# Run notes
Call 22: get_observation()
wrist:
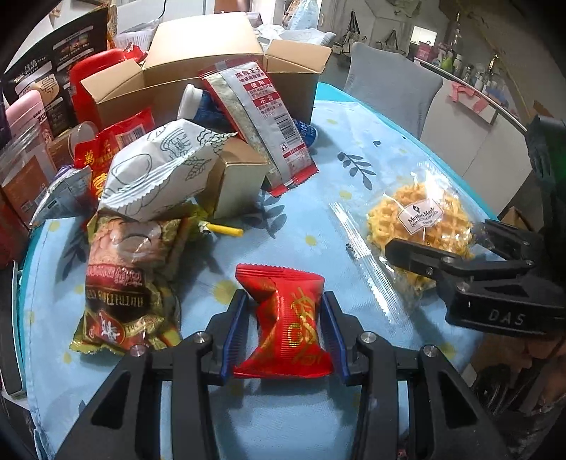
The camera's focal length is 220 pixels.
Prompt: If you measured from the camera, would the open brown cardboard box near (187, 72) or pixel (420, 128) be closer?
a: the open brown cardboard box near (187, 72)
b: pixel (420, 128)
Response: a

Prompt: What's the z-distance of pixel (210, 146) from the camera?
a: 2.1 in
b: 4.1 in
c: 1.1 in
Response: b

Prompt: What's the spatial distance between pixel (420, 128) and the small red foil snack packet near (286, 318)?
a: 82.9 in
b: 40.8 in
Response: b

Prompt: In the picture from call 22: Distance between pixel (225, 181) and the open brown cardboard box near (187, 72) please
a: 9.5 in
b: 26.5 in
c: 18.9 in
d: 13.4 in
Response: d

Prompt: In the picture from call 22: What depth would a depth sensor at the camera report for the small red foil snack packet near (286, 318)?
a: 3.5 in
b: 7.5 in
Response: a

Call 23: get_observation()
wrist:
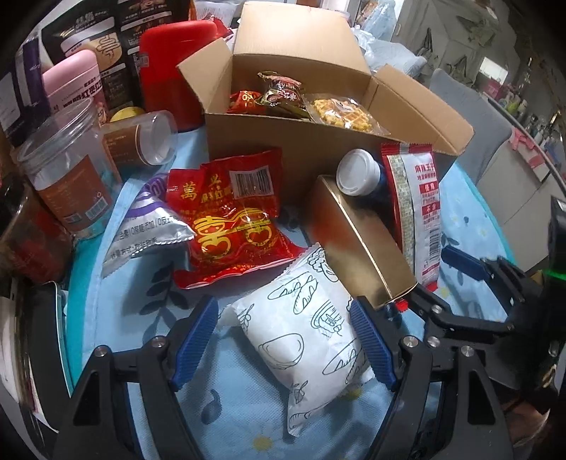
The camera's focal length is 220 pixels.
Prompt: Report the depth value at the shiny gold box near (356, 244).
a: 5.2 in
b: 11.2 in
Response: a

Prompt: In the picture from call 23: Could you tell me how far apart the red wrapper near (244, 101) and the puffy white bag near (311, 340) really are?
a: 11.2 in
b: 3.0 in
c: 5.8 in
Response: a

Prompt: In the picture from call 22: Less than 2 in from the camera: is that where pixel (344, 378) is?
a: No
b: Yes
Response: a

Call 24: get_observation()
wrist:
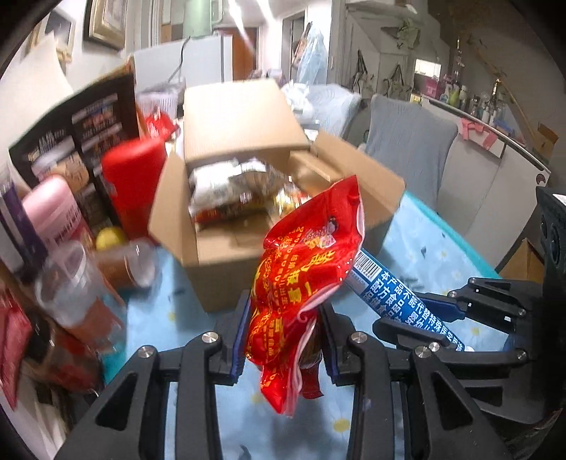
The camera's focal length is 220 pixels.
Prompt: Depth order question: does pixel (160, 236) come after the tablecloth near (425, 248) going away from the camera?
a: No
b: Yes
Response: a

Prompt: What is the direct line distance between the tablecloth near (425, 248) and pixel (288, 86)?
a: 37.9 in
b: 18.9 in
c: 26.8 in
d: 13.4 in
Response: c

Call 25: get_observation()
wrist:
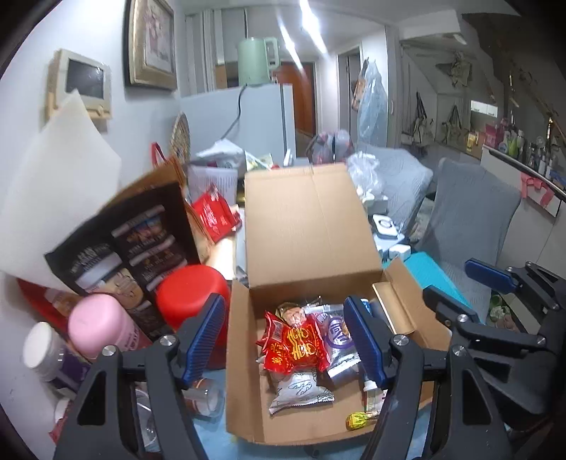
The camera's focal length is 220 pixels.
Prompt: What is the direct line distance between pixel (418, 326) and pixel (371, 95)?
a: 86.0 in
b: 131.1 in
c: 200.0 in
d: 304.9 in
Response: a

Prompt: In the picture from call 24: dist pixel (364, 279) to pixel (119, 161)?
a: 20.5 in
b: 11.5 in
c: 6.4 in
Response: b

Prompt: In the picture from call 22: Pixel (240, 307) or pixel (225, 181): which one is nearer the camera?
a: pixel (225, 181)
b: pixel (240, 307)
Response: b

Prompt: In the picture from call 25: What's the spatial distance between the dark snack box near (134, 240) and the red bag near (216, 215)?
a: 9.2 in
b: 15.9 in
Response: a

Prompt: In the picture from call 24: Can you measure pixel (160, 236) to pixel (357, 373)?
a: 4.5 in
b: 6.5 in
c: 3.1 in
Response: b

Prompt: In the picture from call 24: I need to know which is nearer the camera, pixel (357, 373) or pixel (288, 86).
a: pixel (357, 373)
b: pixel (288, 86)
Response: a

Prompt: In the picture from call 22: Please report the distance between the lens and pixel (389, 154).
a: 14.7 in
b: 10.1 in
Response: b

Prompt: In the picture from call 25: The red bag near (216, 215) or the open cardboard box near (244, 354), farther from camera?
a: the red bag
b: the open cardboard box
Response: a

